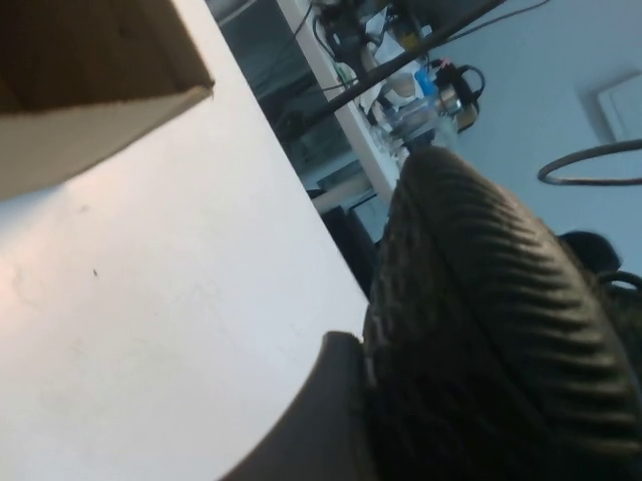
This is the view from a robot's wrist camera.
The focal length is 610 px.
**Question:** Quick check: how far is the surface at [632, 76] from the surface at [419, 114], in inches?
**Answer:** Around 69.5 inches.

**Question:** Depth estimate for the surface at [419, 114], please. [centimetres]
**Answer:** Around 137.6 centimetres.

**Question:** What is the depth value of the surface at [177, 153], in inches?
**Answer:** Around 21.5 inches.

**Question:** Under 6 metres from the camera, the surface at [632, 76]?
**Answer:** Yes.

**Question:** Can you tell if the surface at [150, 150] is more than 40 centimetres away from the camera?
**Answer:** Yes.

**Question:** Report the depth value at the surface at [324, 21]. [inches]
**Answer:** Around 55.0 inches.

